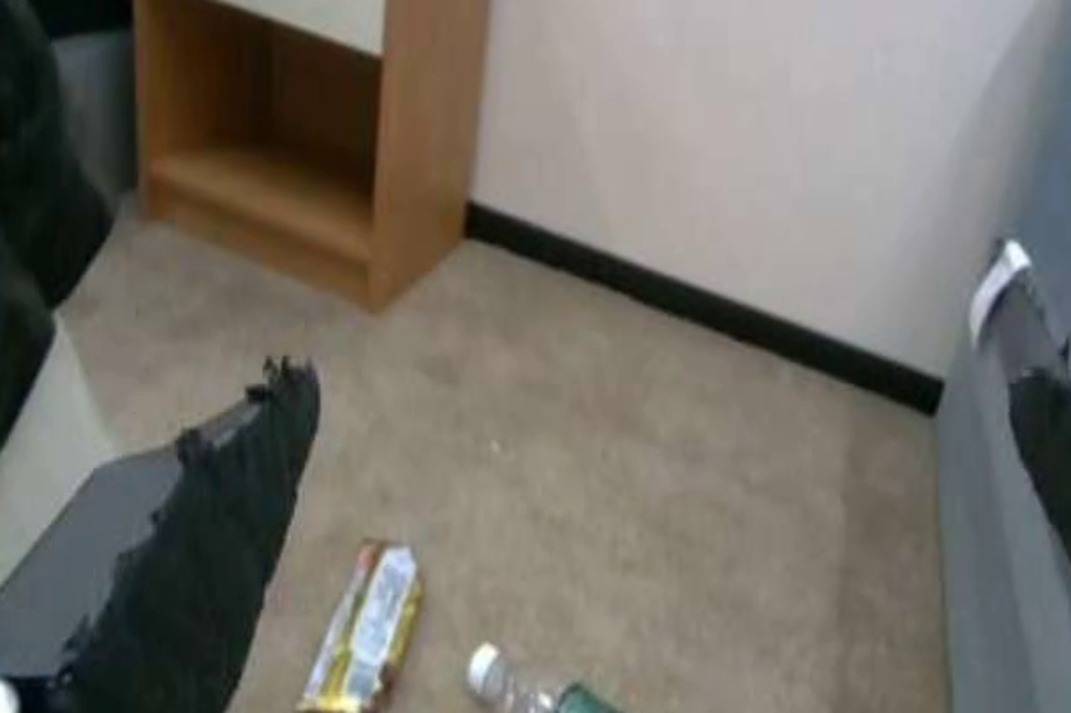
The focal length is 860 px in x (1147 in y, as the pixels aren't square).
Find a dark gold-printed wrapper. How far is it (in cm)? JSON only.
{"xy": [361, 638], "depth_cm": 75.6}
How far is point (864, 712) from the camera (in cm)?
85.8
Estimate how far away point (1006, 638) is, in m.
0.693
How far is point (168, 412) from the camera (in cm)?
96.5
